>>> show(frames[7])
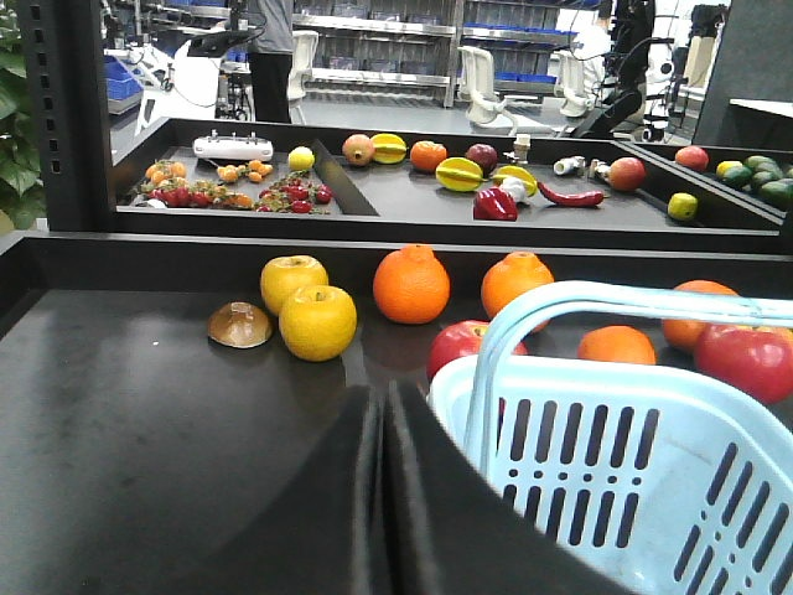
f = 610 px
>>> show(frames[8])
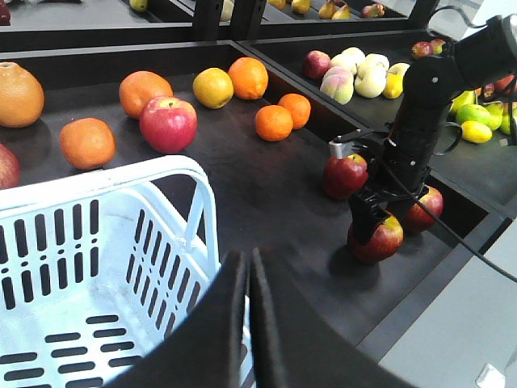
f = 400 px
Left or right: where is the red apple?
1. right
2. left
2. left
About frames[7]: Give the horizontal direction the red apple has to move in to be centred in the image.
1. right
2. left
2. left
